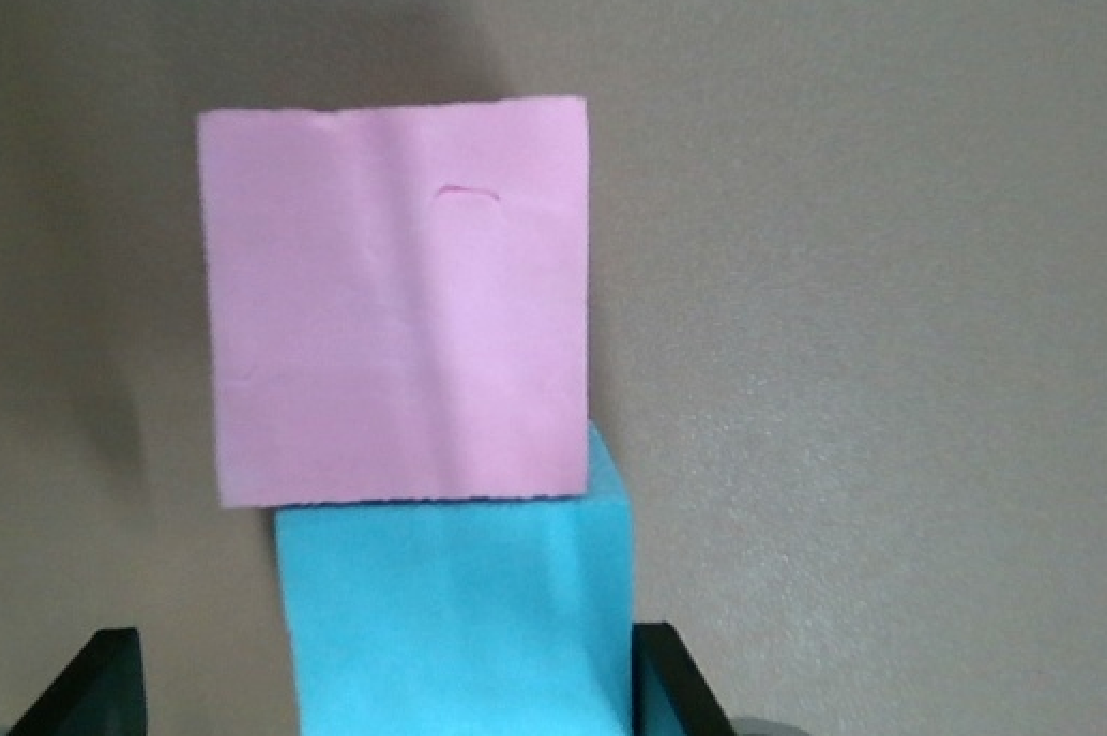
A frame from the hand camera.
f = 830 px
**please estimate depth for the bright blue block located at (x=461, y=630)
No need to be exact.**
14 centimetres.

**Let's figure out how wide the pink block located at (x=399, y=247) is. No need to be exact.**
6 centimetres.

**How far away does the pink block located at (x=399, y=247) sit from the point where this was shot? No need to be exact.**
13 centimetres.

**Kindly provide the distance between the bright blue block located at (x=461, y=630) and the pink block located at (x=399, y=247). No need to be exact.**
6 centimetres.

